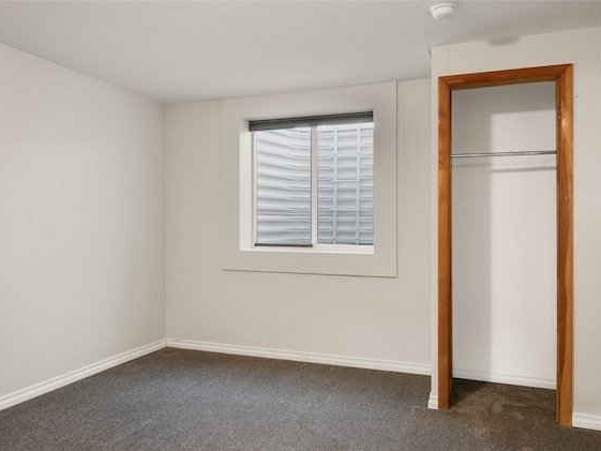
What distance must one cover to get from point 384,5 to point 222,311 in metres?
2.85

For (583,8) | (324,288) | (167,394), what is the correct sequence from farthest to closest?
(324,288), (167,394), (583,8)

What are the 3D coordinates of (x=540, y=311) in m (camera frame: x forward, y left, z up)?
(3.14, -1.66, -0.59)

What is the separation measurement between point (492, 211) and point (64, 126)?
3.09 metres

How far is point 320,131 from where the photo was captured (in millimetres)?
3975

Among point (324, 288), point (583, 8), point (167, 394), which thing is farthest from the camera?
point (324, 288)

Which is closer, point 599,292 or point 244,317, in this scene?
point 599,292

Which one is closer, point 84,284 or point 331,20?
point 331,20

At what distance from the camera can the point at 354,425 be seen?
2606 mm

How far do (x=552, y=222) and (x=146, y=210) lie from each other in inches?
127

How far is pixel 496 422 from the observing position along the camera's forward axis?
2.62 metres

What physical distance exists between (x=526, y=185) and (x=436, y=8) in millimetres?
1480

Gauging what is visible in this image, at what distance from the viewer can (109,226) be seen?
3.70m

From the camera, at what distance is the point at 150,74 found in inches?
135

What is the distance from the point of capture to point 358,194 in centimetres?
384

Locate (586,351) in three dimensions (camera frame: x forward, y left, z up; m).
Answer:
(2.53, -1.60, -0.71)

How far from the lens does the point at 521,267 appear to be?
10.5 ft

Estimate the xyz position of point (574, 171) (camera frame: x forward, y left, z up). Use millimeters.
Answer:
(2538, -1535, 299)

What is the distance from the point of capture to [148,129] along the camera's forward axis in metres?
4.11

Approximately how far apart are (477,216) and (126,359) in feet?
9.86

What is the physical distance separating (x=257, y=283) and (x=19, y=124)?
2.10 m

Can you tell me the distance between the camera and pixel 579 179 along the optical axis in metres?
2.53

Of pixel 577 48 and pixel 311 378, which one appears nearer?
pixel 577 48
